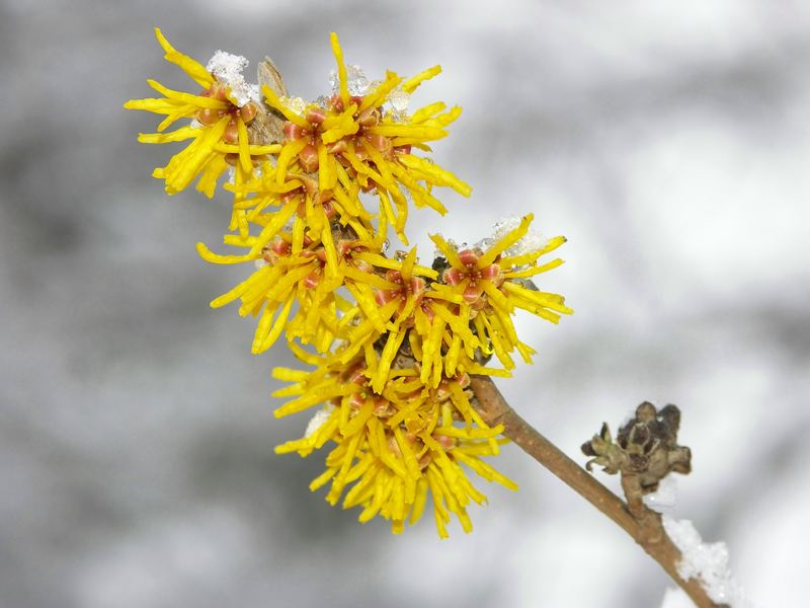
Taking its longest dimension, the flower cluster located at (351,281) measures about 6.3 cm.
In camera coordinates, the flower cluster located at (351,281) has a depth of 14.1 cm.
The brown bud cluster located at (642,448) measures 1.1 cm across.
